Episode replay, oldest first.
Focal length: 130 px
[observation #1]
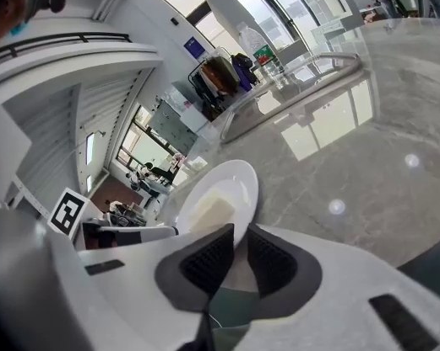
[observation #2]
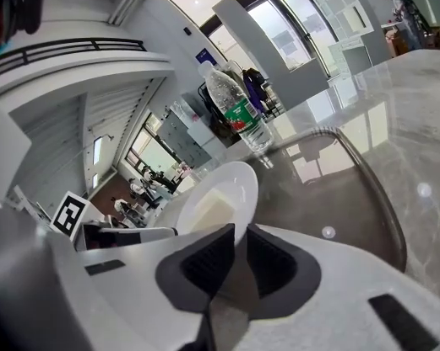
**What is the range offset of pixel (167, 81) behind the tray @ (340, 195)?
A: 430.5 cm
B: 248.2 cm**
B

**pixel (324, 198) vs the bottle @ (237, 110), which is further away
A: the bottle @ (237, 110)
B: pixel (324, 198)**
A

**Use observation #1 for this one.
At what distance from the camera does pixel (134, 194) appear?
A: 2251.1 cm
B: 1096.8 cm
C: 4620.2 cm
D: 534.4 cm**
D

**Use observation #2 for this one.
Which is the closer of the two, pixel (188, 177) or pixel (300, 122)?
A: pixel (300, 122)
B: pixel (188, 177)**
A

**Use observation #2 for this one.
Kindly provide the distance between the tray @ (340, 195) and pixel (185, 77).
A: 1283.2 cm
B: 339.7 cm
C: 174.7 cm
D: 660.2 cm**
B

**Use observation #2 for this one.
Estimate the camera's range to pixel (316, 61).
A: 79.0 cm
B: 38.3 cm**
A

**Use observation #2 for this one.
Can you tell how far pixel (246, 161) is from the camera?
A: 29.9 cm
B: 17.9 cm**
A

